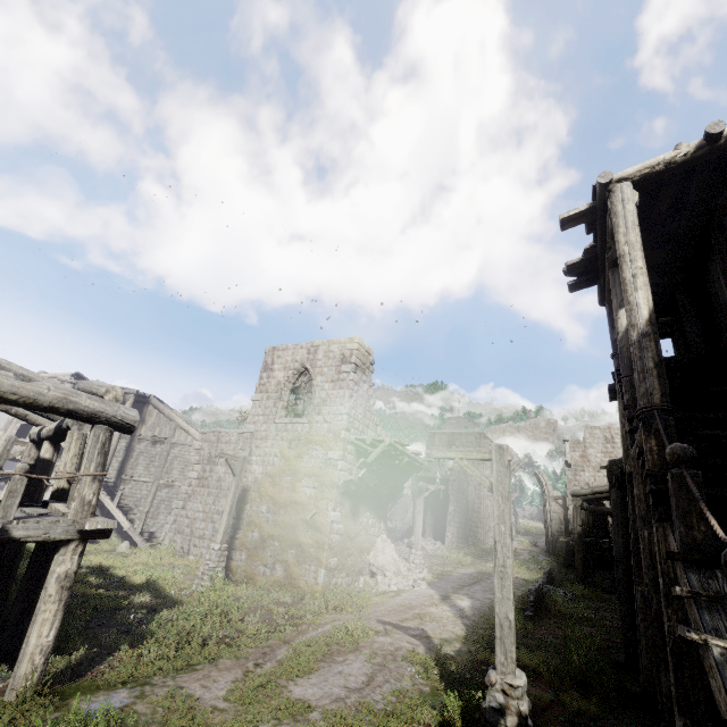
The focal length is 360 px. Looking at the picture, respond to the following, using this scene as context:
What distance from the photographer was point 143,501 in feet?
82.1

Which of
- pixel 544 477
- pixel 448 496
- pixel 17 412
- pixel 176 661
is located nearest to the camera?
pixel 176 661

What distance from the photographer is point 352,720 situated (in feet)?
19.4

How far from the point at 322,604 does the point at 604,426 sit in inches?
1219

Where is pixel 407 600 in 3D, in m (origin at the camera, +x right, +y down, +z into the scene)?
(1.69, 9.14, 14.03)

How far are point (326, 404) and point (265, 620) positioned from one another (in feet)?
28.7

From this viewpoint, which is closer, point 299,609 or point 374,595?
point 299,609

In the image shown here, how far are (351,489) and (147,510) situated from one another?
15.4m

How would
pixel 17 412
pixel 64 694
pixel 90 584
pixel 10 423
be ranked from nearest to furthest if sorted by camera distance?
1. pixel 64 694
2. pixel 17 412
3. pixel 90 584
4. pixel 10 423

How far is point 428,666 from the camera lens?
7961 millimetres

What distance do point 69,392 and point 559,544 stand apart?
35.6 meters

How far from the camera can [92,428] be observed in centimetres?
759

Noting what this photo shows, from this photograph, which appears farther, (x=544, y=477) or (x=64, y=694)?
(x=544, y=477)

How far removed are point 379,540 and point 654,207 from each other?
17308 millimetres

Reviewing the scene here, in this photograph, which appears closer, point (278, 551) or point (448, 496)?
point (278, 551)

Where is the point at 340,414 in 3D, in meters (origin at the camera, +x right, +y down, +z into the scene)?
(-1.08, 2.34, 16.86)

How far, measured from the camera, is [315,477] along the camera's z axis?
16.0 m

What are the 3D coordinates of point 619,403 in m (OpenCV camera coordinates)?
(7.07, 1.11, 10.04)

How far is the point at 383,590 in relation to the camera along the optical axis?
15922mm

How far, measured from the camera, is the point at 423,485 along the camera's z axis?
20969 millimetres

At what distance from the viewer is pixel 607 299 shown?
424 inches

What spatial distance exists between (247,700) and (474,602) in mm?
11250

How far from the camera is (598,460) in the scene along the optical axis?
3175cm
